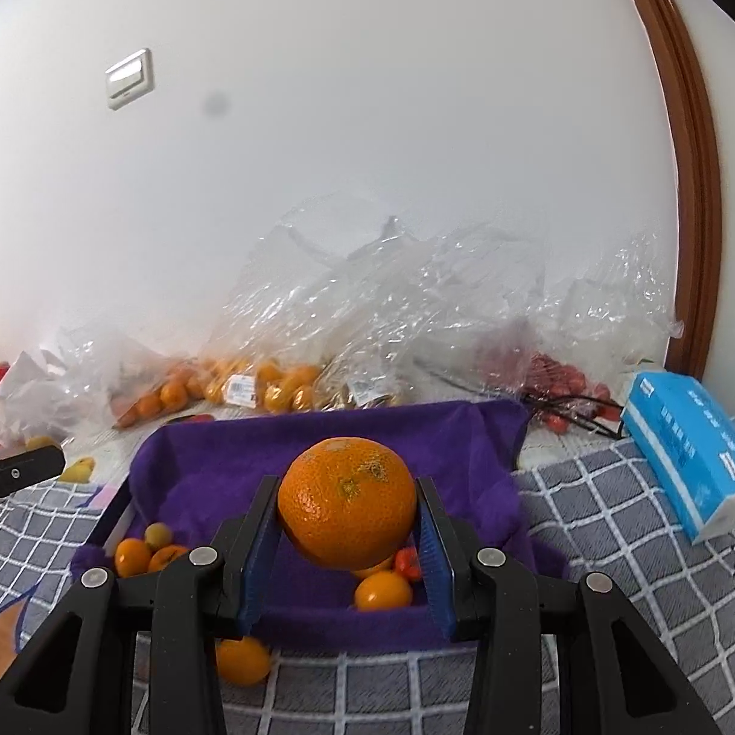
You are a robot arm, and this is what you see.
Operator: Getting the large orange located at (348, 499) to the blue tissue box located at (667, 423) means moving it which way on screen, right or left?
Robot: Right
Operator: Is the large orange located at (348, 499) less than 80 mm wide? Reply YES or NO.
Robot: YES
Operator: in terms of distance from the camera, is the large orange located at (348, 499) farther or closer than the blue tissue box located at (667, 423)?
Robot: Closer
